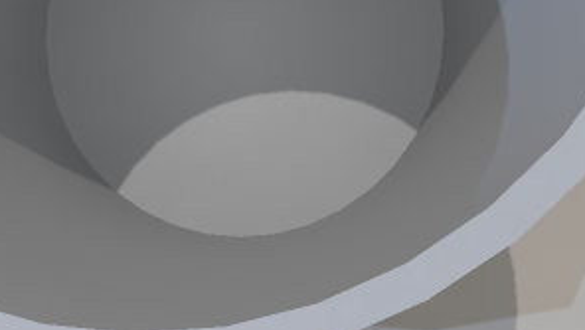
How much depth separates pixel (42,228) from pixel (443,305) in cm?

Pixel (443,305) is farther by 5.4 cm.

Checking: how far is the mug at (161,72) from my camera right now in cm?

Roughly 13.2 cm from the viewpoint.

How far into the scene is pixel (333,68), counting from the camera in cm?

Approximately 13.2 cm.

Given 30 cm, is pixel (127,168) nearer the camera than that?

yes

